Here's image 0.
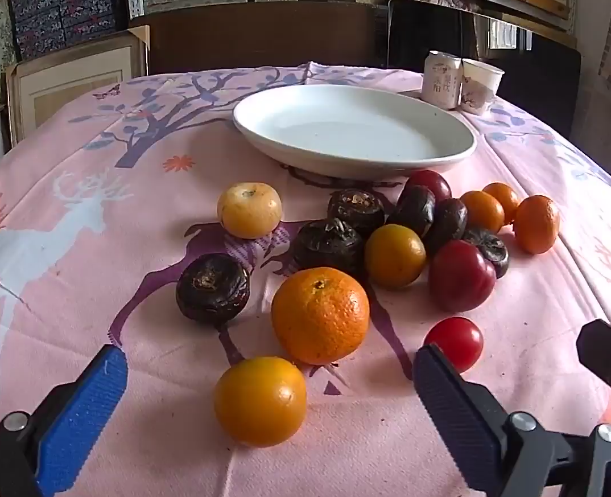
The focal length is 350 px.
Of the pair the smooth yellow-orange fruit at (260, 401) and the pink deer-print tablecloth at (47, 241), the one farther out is the pink deer-print tablecloth.
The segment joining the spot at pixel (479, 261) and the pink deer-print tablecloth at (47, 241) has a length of 30.1 cm.
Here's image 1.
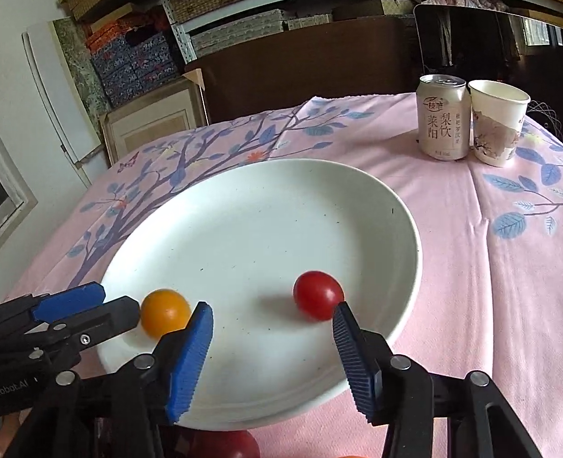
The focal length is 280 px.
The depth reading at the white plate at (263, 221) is 26.2 cm.
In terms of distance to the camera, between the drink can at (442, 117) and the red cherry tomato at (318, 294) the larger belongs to the drink can.
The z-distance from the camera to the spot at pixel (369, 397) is 6.8 cm.
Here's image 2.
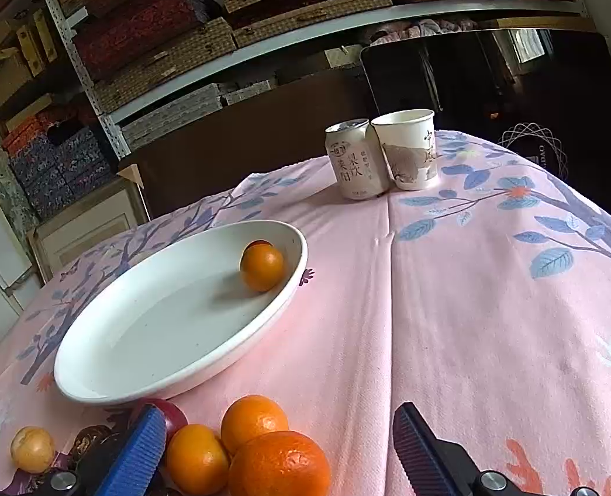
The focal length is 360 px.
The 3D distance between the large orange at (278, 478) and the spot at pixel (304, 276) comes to 20.6 cm.
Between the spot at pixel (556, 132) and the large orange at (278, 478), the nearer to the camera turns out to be the large orange at (278, 478).
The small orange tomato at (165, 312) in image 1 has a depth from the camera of 16.2 cm.
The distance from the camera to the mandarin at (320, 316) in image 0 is 14.6 cm.
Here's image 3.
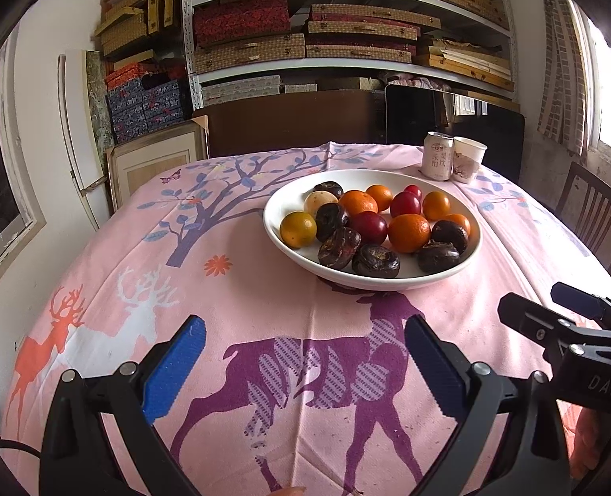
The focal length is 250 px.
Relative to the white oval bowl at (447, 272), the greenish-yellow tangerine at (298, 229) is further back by 6.3 cm.
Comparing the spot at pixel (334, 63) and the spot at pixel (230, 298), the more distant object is the spot at pixel (334, 63).
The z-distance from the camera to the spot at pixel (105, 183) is 104.8 cm.
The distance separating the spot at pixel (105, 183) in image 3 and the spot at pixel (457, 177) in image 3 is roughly 163.1 cm.
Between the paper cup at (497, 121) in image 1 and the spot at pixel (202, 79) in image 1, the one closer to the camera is the paper cup at (497, 121) in image 1.
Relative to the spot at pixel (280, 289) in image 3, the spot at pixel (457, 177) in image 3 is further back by 19.0 cm.
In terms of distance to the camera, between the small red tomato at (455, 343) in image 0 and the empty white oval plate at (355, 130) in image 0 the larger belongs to the empty white oval plate.
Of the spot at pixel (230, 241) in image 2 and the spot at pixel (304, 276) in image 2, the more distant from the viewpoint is the spot at pixel (230, 241) in image 2.
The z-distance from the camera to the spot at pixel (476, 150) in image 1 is 25.9 cm.
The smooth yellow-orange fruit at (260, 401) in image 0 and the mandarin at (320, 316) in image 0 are 4.5 cm apart.
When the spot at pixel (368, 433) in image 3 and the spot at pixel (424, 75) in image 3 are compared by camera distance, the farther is the spot at pixel (424, 75) in image 3.
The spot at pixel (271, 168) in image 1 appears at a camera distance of 29.0 cm.
